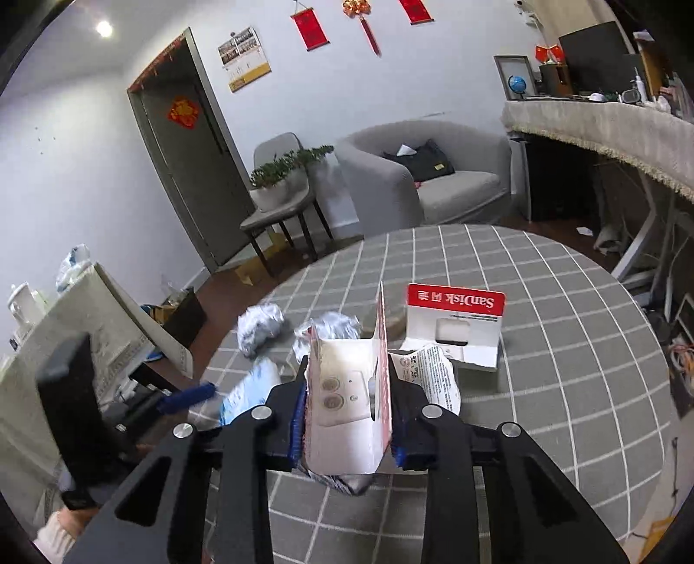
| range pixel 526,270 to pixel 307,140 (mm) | 1592 |
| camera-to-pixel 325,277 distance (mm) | 372 |
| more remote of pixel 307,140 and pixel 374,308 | pixel 307,140 |
